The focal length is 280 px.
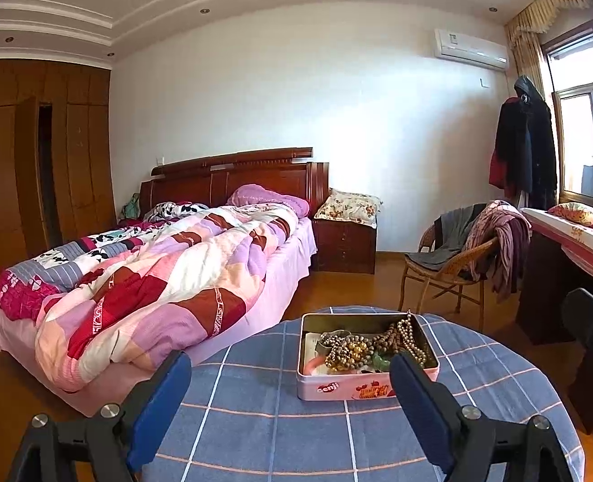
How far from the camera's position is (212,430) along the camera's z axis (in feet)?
0.883

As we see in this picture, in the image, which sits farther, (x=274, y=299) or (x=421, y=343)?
(x=274, y=299)

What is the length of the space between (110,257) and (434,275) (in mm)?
1562

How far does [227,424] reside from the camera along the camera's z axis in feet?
0.925

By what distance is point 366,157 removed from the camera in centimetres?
244.9

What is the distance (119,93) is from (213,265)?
342.3 cm

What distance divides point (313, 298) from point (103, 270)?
1410mm

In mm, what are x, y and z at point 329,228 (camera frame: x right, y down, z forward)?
(276, -107, 2297)

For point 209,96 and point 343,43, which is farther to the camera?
point 209,96

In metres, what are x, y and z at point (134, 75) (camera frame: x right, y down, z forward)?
(-2.022, -2.214, 2.672)

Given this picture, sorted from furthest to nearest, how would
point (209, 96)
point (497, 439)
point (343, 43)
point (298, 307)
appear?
point (209, 96) → point (343, 43) → point (298, 307) → point (497, 439)

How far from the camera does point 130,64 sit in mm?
2634

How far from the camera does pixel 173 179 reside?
8.942ft

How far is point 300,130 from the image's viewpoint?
8.235 feet

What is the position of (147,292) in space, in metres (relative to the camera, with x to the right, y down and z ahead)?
(-0.501, 0.160, 0.831)

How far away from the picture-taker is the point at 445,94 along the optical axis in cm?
214.0

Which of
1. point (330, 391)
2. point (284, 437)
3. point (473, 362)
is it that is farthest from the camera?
point (473, 362)

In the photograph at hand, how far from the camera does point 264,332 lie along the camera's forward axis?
48.0cm

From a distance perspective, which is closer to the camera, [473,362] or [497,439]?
[497,439]

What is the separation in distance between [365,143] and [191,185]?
5.697 ft

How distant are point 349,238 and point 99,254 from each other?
1818mm

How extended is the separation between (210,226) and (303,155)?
3.971ft

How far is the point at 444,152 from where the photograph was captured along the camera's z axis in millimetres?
2280
